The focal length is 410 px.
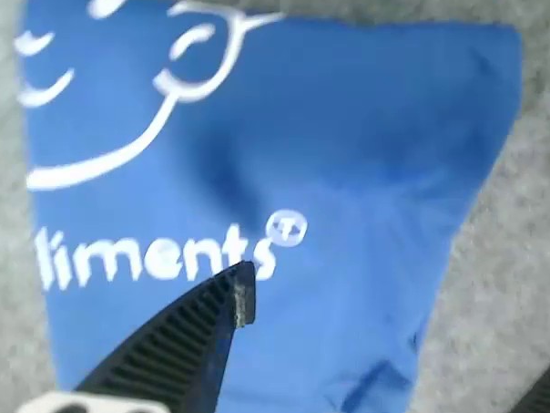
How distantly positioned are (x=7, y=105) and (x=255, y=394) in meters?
0.169

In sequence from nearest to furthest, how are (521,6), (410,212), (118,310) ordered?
(521,6) → (410,212) → (118,310)

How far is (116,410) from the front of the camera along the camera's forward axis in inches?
2.78

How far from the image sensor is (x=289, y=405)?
213 millimetres

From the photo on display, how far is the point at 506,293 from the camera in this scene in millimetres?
180

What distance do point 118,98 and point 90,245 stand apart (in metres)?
0.063

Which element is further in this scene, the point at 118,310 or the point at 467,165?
the point at 118,310

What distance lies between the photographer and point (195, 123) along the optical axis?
0.478 feet

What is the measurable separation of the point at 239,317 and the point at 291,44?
3.46 inches

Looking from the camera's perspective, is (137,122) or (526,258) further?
(526,258)

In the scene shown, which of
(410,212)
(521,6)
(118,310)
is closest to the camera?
(521,6)

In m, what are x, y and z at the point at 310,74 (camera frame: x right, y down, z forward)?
(0.012, -0.044, 0.137)

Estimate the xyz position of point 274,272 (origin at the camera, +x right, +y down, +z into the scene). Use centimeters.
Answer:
(0.0, 2.8, 17.4)

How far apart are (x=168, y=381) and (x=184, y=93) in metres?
0.094

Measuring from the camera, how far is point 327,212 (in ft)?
0.525

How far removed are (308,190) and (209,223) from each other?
41mm

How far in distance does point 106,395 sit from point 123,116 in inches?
3.84

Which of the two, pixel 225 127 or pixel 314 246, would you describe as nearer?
pixel 225 127

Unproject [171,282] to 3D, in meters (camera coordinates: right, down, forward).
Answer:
(-0.044, 0.032, 0.176)

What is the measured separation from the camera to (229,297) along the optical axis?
0.383 ft

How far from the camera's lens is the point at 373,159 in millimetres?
148

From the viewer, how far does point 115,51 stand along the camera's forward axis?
137 millimetres

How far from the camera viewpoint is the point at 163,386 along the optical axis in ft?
0.273
